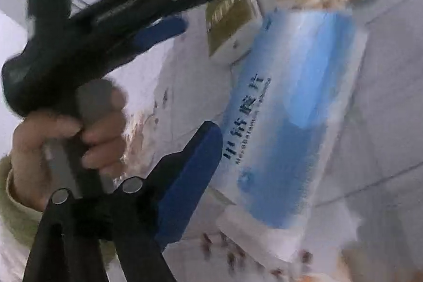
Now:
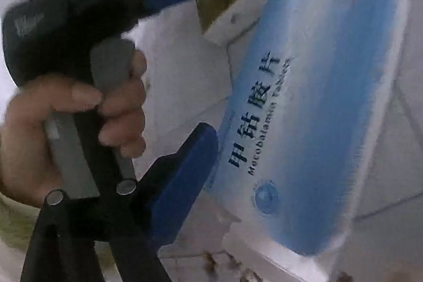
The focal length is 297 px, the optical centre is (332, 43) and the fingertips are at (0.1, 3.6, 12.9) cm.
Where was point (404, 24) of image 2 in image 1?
[362, 51]
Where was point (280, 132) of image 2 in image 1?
[260, 134]
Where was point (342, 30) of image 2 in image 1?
[307, 58]
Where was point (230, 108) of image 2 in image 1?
[226, 114]
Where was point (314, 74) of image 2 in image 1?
[285, 91]
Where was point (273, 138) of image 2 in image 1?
[254, 138]
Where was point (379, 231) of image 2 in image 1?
[332, 217]
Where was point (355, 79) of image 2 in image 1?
[314, 97]
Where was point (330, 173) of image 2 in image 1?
[294, 169]
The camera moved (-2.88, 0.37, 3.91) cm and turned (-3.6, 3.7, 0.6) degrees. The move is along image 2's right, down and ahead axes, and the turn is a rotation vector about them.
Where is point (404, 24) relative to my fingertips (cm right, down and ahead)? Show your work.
Same point in image 1: (362, 51)
Lens distortion: small
Corrected for the turn = (362, 51) rotated by (3.6, -3.7, -0.6) degrees = (343, 32)
Disparity in x = 343 - 404 = -61 px
Pixels from centre = 343 - 332 = 11 px
Depth = (focal length × move right - pixels from centre × move ahead) / disparity = (297 × (-2.88) - 11 × 3.91) / (-61) = (-855.36 - 43.01) / (-61) = -898.37 / (-61) = 14.7 cm
Right of the camera = (x - centre x) × depth / focal length = (404 - 332) × 14.7 / 297 = 3.6 cm
Down from the camera = (y - centre y) × depth / focal length = (24 - 43) × 14.7 / 297 = -0.9 cm
Offset = (right, down, depth) - fingertips = (3.6, -0.9, 14.7) - (0.1, 3.6, 12.9) = (3.5, -4.5, 1.8) cm
If I closed now, would that point be between the fingertips? no
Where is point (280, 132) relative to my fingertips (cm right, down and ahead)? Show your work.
Same point in image 1: (260, 134)
Lens distortion: too large to triangulate
Depth ≈ 11.9 cm
Right of the camera ≈ -2.2 cm
Down from the camera ≈ 3.7 cm
Offset = (right, down, depth) - fingertips = (-2.2, 3.7, 11.9) - (0.1, 3.6, 12.9) = (-2.3, 0.1, -1.0) cm
If I closed now, would that point be between the fingertips? maybe
